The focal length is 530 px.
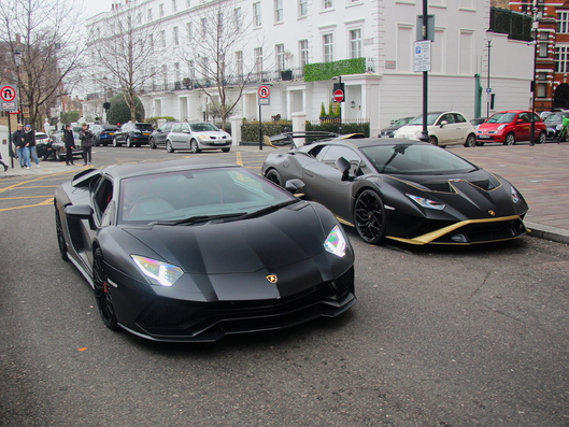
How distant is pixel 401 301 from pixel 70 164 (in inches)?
886

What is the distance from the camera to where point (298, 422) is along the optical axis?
2772mm

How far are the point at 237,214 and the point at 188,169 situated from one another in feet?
3.01

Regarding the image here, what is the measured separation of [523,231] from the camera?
6518mm

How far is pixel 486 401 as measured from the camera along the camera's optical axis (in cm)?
297

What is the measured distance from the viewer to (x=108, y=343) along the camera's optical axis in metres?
3.84

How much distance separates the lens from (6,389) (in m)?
3.17

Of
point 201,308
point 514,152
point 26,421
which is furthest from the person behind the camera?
point 514,152

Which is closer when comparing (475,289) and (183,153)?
(475,289)

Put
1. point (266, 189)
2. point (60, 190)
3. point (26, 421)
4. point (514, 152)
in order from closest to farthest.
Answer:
point (26, 421)
point (266, 189)
point (60, 190)
point (514, 152)

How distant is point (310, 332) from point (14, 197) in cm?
1133

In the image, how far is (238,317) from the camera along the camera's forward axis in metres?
3.47

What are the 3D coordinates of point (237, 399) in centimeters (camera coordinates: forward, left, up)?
(302, 27, -106)

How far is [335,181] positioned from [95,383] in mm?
4910

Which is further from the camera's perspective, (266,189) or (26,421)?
(266,189)

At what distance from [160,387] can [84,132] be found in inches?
836

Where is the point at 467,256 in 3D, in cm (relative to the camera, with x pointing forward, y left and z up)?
(619, -209, -49)

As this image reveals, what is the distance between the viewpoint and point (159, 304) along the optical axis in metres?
3.46

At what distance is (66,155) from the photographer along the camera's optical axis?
25.9 metres

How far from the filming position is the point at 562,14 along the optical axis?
63.6 m

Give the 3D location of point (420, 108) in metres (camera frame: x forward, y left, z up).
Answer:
(37.94, -9.49, 7.39)

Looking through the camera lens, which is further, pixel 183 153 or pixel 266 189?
pixel 183 153

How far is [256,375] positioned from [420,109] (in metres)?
37.2
